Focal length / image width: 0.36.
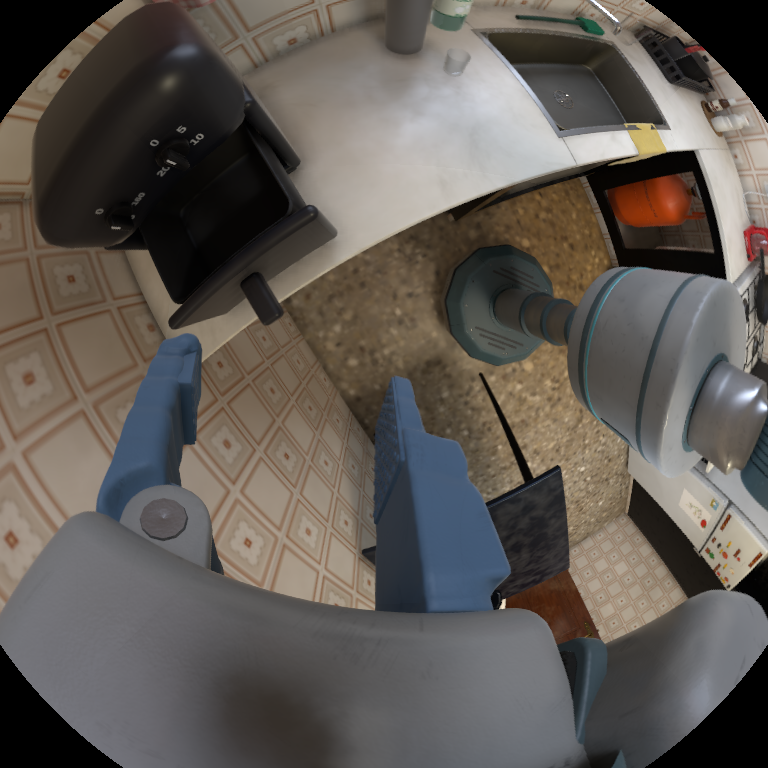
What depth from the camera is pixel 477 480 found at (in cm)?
160.5

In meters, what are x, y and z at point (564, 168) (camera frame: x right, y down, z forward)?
(0.354, -0.423, 0.351)

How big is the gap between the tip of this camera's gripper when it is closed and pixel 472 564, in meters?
0.105

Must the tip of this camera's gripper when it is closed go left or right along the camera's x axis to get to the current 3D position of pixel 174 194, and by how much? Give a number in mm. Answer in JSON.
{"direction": "left", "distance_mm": 344}

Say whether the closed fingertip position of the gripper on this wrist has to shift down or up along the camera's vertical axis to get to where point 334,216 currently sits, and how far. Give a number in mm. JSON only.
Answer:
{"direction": "up", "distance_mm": 286}

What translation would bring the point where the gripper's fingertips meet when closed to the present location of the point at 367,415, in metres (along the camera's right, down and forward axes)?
(-0.083, 0.152, 1.282)

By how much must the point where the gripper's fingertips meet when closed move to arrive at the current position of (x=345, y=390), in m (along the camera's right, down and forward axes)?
(-0.189, 0.023, 1.231)

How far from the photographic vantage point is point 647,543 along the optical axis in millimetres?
1470

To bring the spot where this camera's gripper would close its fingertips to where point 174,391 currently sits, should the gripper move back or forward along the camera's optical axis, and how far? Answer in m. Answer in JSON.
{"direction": "back", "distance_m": 0.072}

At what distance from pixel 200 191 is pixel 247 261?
0.886 ft

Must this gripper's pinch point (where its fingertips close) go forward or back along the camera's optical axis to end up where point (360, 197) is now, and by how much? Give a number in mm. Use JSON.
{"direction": "forward", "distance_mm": 244}

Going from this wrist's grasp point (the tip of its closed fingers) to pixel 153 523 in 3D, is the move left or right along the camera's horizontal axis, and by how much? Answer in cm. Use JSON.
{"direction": "left", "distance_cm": 4.1}

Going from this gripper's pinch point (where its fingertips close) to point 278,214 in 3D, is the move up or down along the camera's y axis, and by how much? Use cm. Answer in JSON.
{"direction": "up", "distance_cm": 27.9}

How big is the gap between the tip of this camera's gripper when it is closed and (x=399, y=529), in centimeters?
8.6

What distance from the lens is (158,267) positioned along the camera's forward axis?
0.274 meters

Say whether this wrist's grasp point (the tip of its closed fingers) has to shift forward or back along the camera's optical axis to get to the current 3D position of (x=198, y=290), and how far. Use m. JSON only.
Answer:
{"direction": "forward", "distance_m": 0.133}

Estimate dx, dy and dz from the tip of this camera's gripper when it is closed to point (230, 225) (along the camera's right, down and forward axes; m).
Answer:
(-0.256, -0.275, 0.223)

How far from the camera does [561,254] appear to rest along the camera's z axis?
112.2cm

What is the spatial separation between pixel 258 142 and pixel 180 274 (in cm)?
22.0

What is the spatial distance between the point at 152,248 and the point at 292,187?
22.2cm
